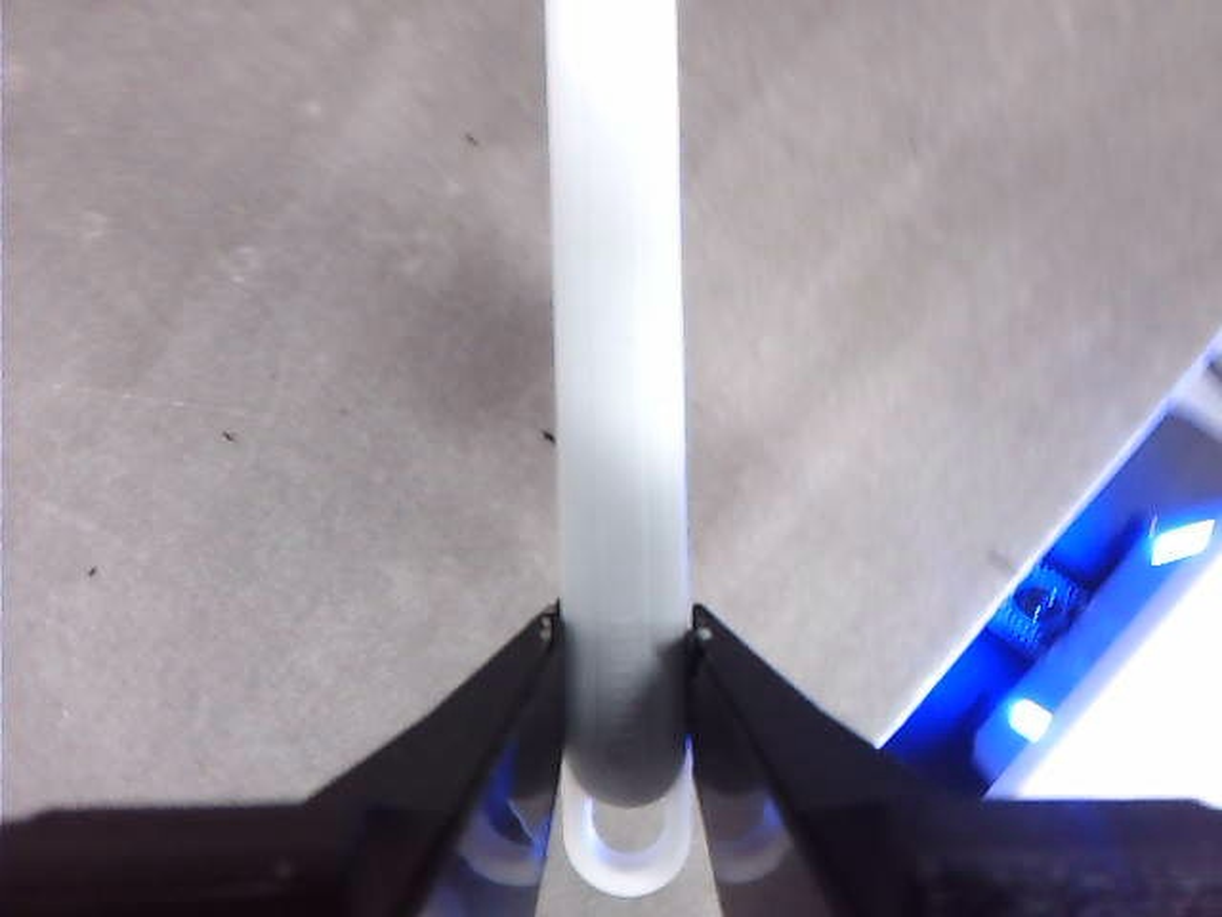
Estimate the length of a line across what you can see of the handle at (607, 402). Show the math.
Physical size ≈ 1.7 cm
Edge pixels: (556, 404), (684, 400)
Size in pixels = √((684 - 556)² + (404 - 400)²) = 128 px
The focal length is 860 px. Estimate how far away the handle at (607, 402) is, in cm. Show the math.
Distance from the camera = focal length × physical size / size in pixels = 860 × 1.7 / 128 = 11.4 cm
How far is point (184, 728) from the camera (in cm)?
31.5
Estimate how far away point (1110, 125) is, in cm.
29.7
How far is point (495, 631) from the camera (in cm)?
30.3
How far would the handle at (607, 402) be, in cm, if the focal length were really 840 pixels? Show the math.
Distance from the camera = focal length × physical size / size in pixels = 840 × 1.7 / 128 = 11.2 cm
